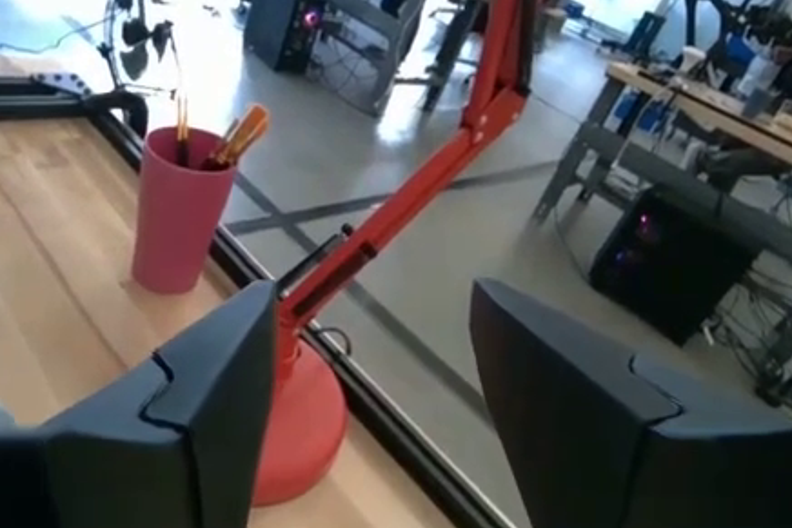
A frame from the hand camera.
Question: Are the gripper fingertips closer than 70 centimetres to the red cup at pixel (180, 215)? (yes/no)
Answer: yes

